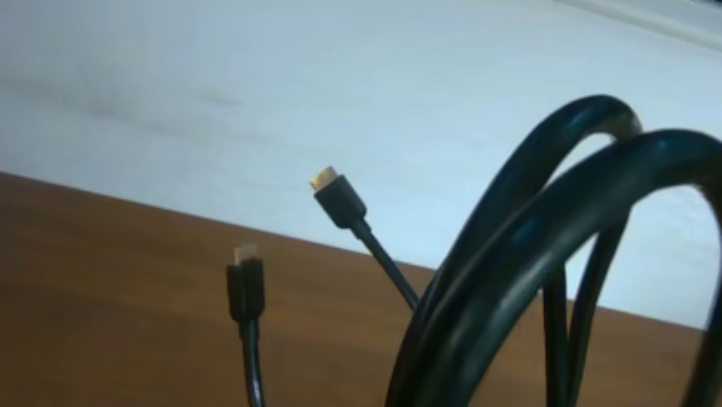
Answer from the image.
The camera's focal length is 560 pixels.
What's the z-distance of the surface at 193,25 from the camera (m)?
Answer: About 0.569 m
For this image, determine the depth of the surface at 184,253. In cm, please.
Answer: About 66.8 cm
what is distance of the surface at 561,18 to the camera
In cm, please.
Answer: About 52.4 cm
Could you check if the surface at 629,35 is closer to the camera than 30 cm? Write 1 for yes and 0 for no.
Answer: 0
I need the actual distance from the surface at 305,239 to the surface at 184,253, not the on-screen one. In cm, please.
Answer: About 14.7 cm
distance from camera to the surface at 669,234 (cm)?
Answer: About 66.1 cm
